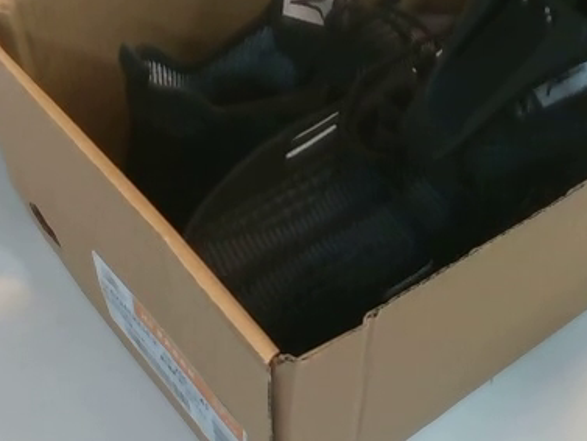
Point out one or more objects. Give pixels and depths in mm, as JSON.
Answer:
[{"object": "printed label", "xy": [176, 376], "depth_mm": 377}]

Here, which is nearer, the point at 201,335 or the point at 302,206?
the point at 201,335

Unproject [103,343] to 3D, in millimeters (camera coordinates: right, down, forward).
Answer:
(-88, 57, 439)

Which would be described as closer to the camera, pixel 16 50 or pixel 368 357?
pixel 368 357

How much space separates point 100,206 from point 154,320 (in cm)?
4.8

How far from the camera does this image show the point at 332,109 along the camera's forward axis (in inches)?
16.77

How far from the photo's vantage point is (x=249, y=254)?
376 mm

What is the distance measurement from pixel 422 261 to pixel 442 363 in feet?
0.154

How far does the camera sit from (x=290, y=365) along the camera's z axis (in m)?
0.281

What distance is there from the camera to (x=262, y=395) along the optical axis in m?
0.297

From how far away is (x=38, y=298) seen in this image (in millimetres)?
456

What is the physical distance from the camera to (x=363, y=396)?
330mm

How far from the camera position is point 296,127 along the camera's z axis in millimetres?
415

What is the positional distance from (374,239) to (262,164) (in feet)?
0.185

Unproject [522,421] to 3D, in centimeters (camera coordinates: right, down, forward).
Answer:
(10.1, 8.9, 41.1)

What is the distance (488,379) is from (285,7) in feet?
0.617

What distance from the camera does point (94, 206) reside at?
35.9cm

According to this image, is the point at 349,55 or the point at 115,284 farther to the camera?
the point at 349,55
